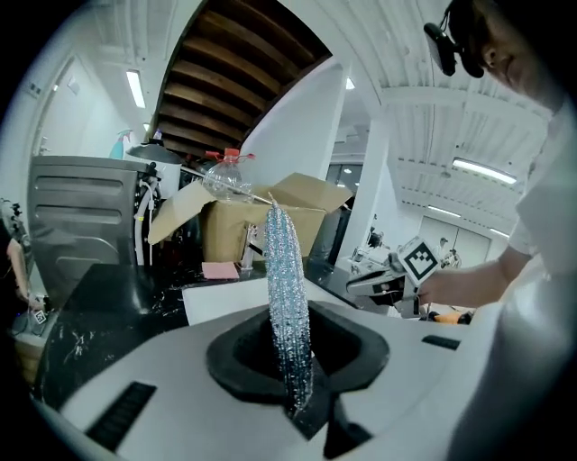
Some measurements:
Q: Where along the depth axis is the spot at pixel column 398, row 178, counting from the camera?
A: 3043 mm or so.
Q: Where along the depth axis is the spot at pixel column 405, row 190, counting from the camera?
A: 3530 mm or so.
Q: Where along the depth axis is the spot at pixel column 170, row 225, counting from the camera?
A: 322 mm or so.
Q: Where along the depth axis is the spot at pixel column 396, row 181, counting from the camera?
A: 3124 mm or so.
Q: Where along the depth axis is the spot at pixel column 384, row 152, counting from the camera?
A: 1340 mm or so.
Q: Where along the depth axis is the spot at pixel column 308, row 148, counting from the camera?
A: 1077 mm or so.
